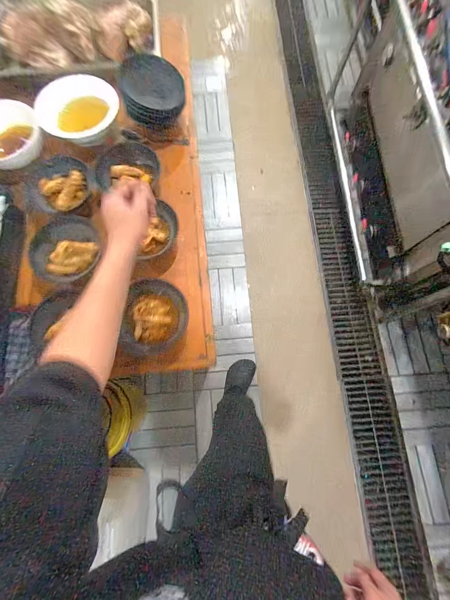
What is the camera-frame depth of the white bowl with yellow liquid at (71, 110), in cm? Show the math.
Edge pixels: (33, 107), (120, 107)
Real span across the view ≈ 25.0 cm
Apparent span = 120 - 33 = 87 px
Focal length ≈ 280 px
Depth = focal length · real span / apparent span = 280 · 25.0 / 87 = 80.5 cm
